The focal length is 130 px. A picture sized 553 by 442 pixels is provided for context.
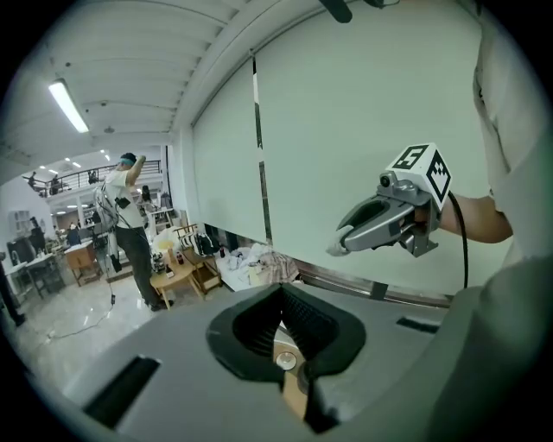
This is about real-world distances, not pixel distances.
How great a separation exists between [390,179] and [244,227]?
1.219 m

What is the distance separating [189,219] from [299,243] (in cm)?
206.3

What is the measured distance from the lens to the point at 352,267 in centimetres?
67.5

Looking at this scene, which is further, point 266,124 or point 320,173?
point 266,124

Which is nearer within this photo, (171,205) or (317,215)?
(317,215)

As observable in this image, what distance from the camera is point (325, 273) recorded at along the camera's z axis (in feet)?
3.441

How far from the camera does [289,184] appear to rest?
85.1 cm

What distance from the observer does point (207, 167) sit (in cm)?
160.9

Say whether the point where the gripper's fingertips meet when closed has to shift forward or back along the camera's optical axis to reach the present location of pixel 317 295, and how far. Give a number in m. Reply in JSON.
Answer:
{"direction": "back", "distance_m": 0.029}

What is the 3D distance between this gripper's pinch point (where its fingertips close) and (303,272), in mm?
1169

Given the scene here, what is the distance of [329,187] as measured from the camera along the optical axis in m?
0.685

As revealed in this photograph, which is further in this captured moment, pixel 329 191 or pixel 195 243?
pixel 195 243

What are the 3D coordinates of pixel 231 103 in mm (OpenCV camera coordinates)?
(-485, -1221, 1048)

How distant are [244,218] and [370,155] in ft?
3.569

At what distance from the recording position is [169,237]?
94.21 inches

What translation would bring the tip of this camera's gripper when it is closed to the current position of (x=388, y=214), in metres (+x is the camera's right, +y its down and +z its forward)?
(0.132, -0.060, 0.026)

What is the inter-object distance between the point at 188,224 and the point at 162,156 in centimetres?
563.2

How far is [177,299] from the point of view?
1.281m

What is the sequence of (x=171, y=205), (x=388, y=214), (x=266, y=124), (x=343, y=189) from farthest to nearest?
(x=171, y=205) → (x=266, y=124) → (x=343, y=189) → (x=388, y=214)

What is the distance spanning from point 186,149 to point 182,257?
1803 mm

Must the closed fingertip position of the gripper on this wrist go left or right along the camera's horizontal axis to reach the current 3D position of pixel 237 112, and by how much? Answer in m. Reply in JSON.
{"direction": "left", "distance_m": 0.397}

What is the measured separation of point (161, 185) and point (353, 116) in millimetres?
7666

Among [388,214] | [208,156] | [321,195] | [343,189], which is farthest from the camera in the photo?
[208,156]

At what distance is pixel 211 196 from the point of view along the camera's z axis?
1.678 metres

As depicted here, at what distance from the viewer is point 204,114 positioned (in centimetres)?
148.9

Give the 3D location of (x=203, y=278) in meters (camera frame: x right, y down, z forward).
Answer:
(-1.101, 0.875, 1.692)

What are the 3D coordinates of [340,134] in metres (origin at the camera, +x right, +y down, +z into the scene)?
(0.326, -0.449, 0.573)
